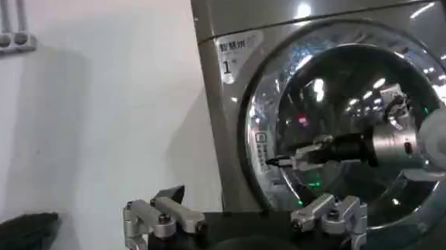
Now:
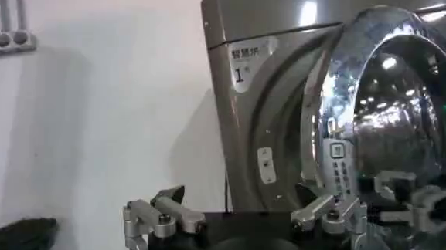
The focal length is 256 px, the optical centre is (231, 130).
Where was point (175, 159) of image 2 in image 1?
[173, 154]
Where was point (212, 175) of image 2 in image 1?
[208, 170]
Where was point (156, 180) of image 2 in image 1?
[154, 175]
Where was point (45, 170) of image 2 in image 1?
[46, 167]
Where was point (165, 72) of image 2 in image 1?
[162, 69]
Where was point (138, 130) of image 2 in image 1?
[136, 126]
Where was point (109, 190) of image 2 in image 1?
[108, 185]
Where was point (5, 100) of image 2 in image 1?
[7, 99]
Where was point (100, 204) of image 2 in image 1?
[100, 199]
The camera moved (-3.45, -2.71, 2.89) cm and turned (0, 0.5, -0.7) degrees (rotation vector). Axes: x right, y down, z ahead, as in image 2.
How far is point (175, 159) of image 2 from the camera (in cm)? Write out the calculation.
Same point in image 1: (173, 154)
Lens distortion: small
Without the rotation = (173, 154) rotated by (0, -0.5, 0.7) degrees = (170, 153)
Parallax in y = 153 − 159 = -6 px, too small to triangulate
Depth by eye ≈ 139.6 cm
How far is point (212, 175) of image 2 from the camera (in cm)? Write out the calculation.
Same point in image 1: (208, 170)
Lens distortion: small
Without the rotation = (208, 170) rotated by (0, -0.5, 0.7) degrees = (205, 170)
Parallax in x = 205 − 212 = -7 px, too small to triangulate
Depth by eye ≈ 138.0 cm
